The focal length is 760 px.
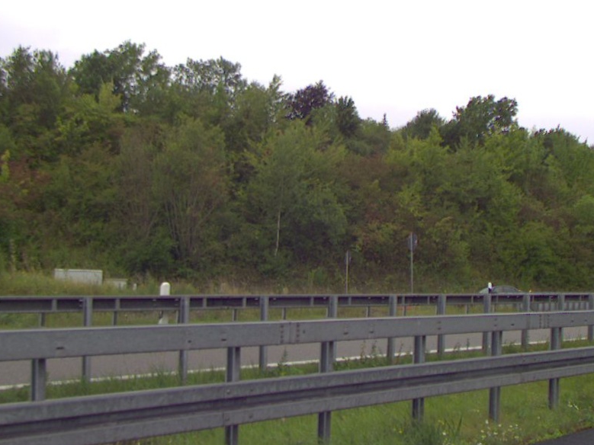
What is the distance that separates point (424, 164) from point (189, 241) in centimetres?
2166

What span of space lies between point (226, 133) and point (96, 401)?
48.3 meters

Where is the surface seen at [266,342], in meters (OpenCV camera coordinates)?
(-0.24, 0.92, 5.93)

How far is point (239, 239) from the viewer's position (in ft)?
154

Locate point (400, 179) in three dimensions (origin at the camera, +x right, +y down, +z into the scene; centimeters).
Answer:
(772, -303, 5753)

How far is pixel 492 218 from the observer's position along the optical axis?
5830 centimetres

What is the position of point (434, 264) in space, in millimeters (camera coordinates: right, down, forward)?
(9370, 2829, 52499)

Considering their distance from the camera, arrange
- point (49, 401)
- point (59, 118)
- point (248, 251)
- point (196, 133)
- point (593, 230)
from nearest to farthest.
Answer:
point (49, 401) < point (196, 133) < point (248, 251) < point (59, 118) < point (593, 230)

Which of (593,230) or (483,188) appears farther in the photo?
(593,230)

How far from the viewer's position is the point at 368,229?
51336mm

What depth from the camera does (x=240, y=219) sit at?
48277mm

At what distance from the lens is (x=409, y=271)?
169 ft

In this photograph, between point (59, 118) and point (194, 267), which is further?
point (59, 118)

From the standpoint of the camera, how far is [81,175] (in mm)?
47184

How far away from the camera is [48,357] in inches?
190

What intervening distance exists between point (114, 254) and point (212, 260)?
5.88 meters

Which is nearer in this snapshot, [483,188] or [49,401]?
[49,401]

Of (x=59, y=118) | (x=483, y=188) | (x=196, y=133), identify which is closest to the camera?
(x=196, y=133)

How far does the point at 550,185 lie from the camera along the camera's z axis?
213 ft

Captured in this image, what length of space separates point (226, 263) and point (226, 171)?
9037 millimetres

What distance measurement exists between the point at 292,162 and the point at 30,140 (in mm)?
17317

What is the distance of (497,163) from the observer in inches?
2385

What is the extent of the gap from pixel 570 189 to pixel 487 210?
11023 mm
